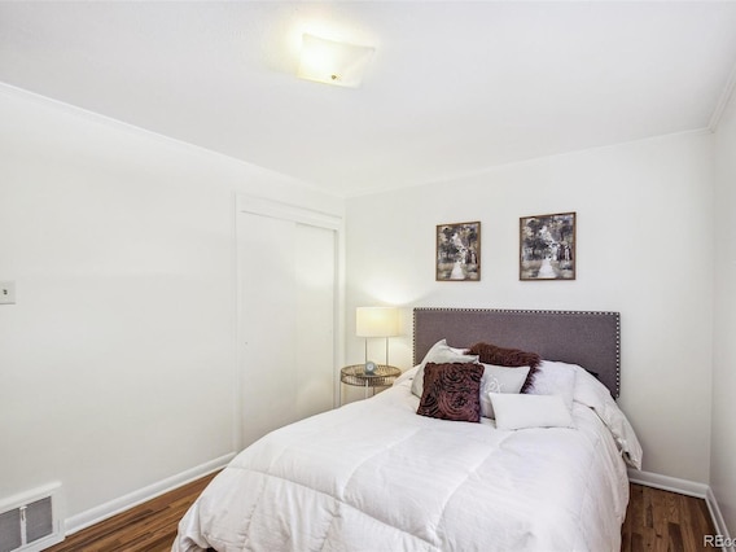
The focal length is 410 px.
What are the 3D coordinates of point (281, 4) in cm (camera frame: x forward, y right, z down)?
(148, -31, -97)

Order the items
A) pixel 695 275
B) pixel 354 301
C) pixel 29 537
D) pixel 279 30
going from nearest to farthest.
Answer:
pixel 279 30
pixel 29 537
pixel 695 275
pixel 354 301

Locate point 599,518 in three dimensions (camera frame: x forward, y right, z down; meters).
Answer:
(1.56, 0.88, 0.93)

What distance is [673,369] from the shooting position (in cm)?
261

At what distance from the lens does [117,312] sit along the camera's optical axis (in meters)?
2.49

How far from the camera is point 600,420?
2333 millimetres

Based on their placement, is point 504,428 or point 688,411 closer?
point 504,428

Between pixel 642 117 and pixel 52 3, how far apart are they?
9.43 feet

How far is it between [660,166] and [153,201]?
3324 millimetres

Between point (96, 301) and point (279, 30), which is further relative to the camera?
point (96, 301)

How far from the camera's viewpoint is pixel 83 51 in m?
1.78

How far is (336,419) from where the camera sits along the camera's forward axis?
2290 millimetres

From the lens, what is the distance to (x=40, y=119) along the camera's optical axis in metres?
2.20

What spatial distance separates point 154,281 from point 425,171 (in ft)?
7.28

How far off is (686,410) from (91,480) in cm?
361

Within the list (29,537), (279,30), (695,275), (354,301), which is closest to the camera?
(279,30)

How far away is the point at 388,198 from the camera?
13.0 feet

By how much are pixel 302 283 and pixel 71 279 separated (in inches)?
72.9

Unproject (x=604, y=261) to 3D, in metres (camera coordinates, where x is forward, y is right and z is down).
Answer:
(2.85, 1.65, -0.10)

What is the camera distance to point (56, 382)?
2241mm

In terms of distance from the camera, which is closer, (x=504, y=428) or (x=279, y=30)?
(x=279, y=30)

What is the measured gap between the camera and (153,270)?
268cm

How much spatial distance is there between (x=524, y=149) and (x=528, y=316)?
1.22 meters
